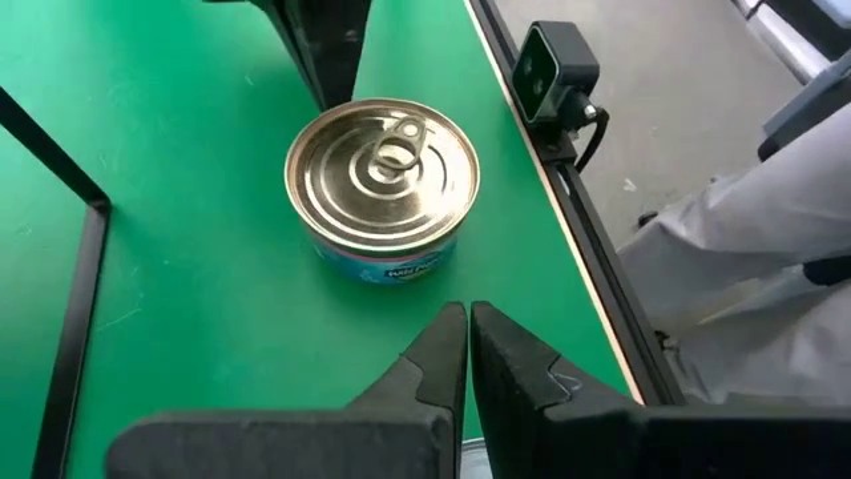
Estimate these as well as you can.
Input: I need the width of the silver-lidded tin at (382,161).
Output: 3.1 in
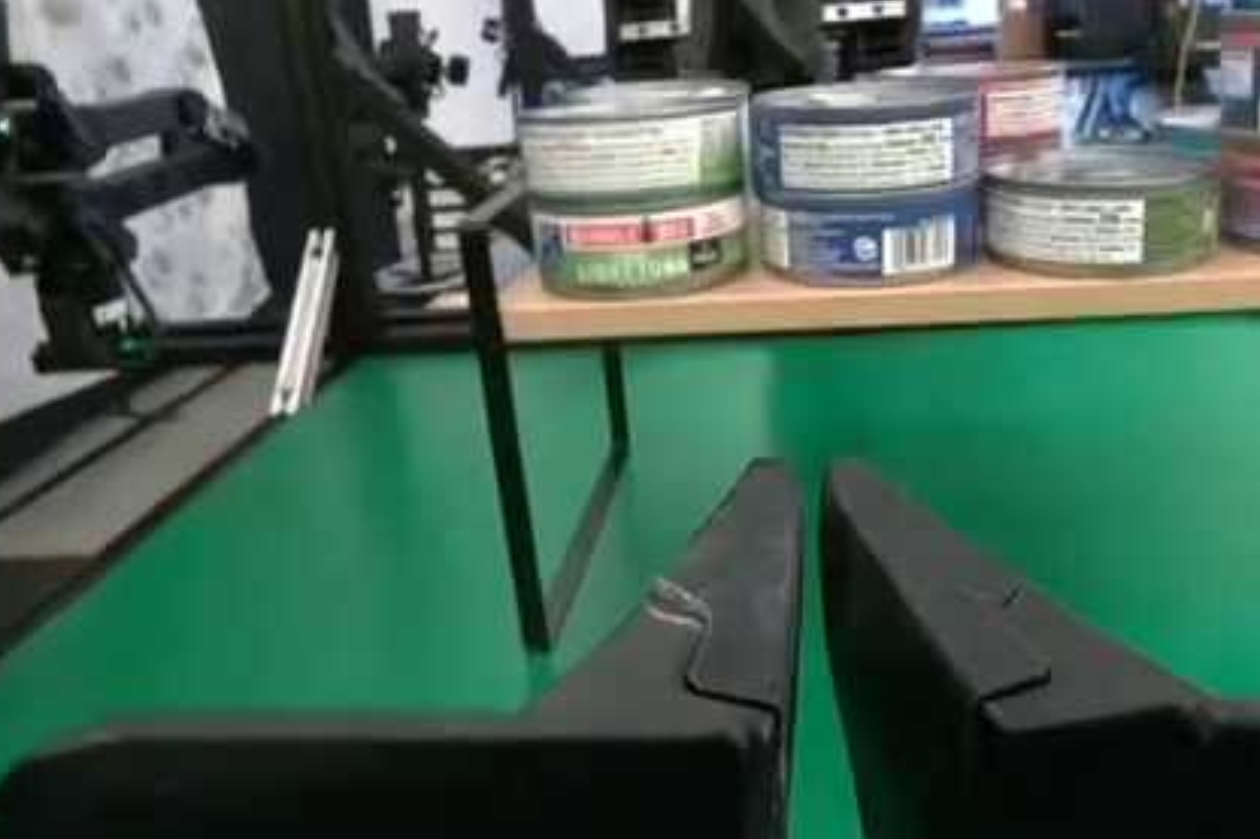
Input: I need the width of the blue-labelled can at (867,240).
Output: 1.2 in
